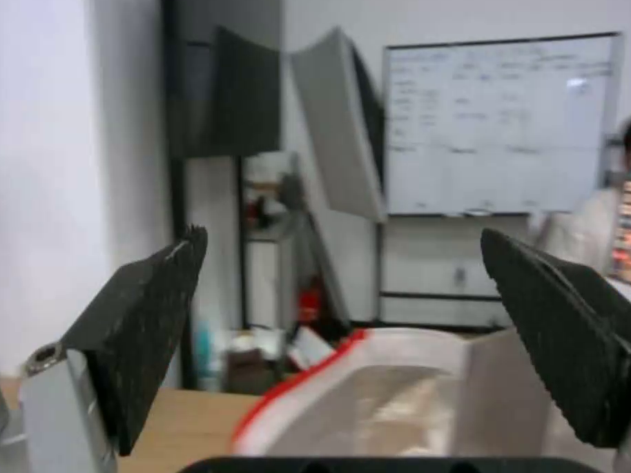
lens-to-spot at (401, 168) distance:
2.65 meters.
depth order the spot at (447, 136) vs the spot at (264, 363) - farther:
The spot at (447, 136).
the spot at (264, 276) or the spot at (467, 255) in front:
The spot at (264, 276).
est. distance the spot at (264, 363) to the spot at (401, 168):
1.87 meters.
range the spot at (467, 255) to the spot at (264, 276):
1.80 meters.
the spot at (554, 75) to the spot at (326, 255) straight line:
1.99 meters.
